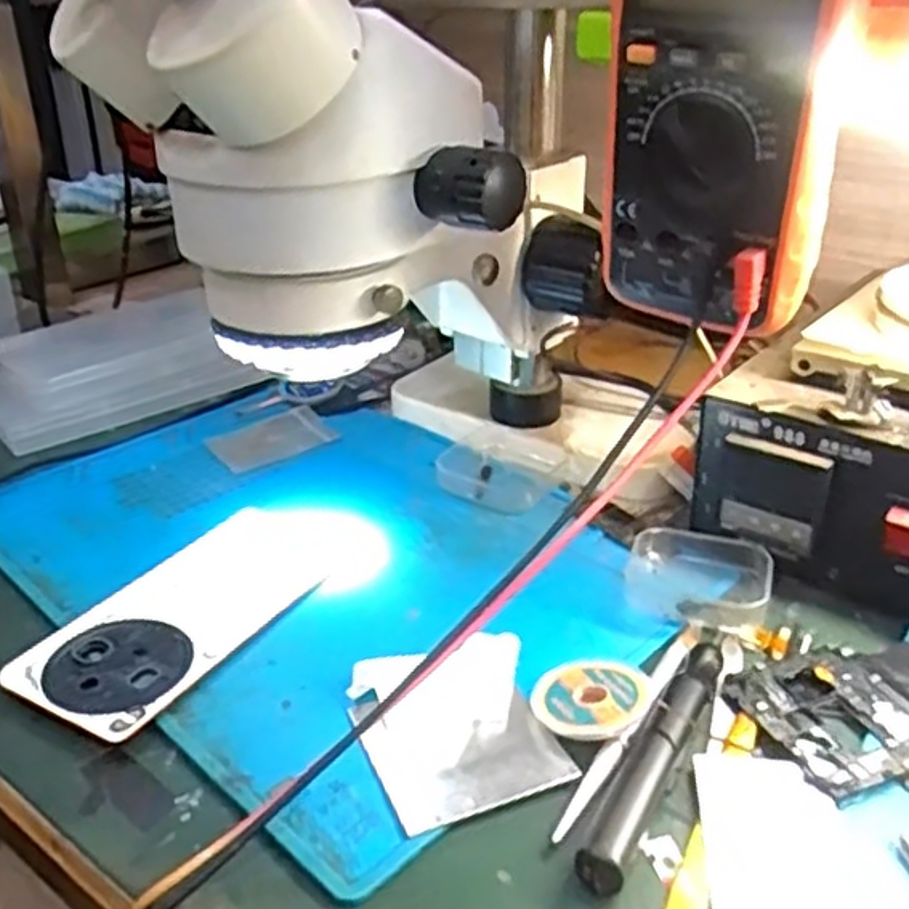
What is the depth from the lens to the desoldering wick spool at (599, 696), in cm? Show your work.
Edge pixels: (529, 698), (652, 698)
Actual size across the view ≈ 4.8 cm
Size in the image = 652 − 529 = 123 px
Focal length ≈ 940 px
Distance from the camera = focal length × actual size / size in the image = 940 × 4.8 / 123 = 36.7 cm
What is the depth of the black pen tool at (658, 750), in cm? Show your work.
Edge pixels: (717, 635), (588, 893)
Actual size across the view ≈ 10.5 cm
Size in the image = √((717 − 588)² + (893 − 635)²) = 288 px
Distance from the camera = focal length × actual size / size in the image = 940 × 10.5 / 288 = 34.3 cm
